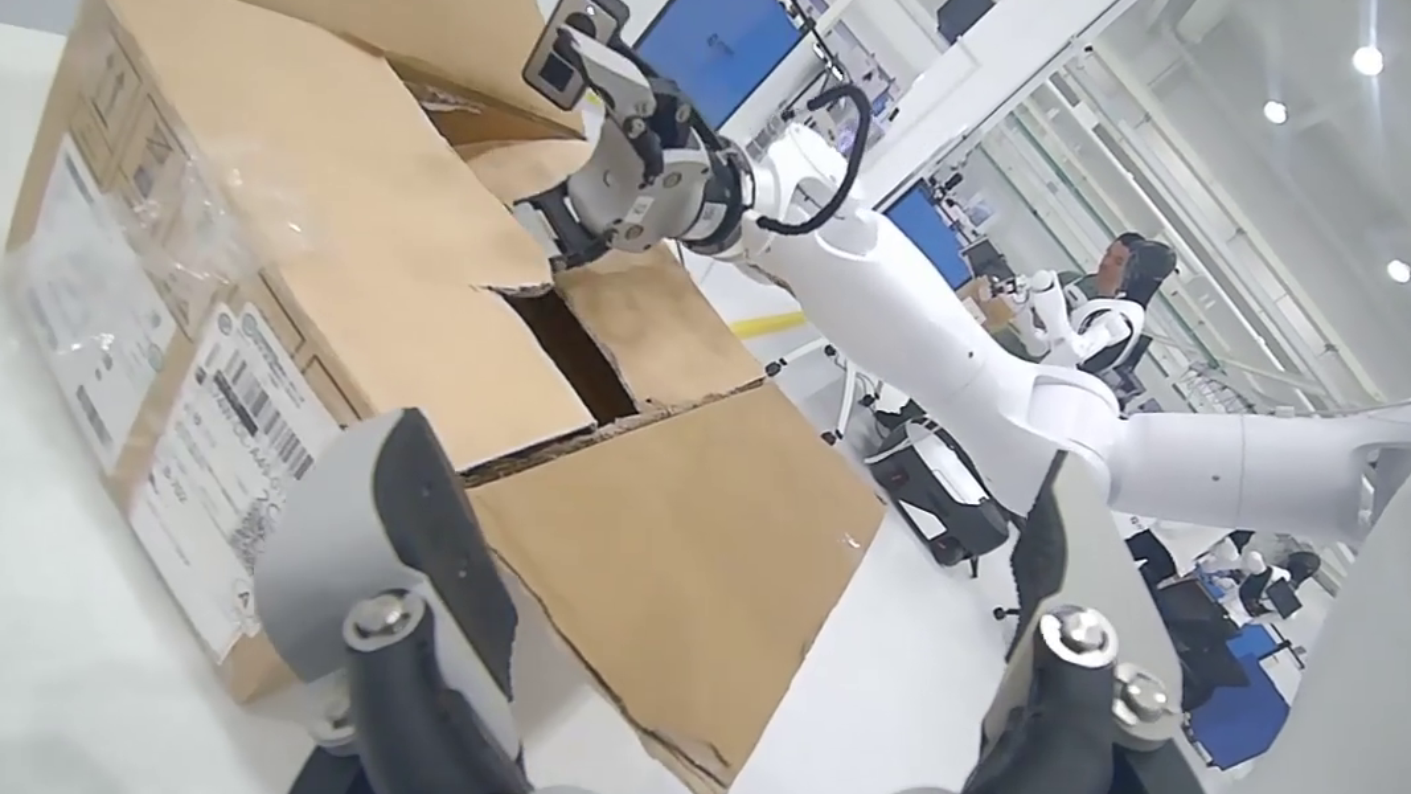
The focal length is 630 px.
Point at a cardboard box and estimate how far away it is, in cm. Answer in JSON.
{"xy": [250, 240], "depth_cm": 19.4}
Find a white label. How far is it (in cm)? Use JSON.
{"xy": [245, 429], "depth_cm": 21.0}
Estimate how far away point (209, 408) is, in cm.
21.5
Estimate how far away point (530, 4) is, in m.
0.461
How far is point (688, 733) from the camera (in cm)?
17.6
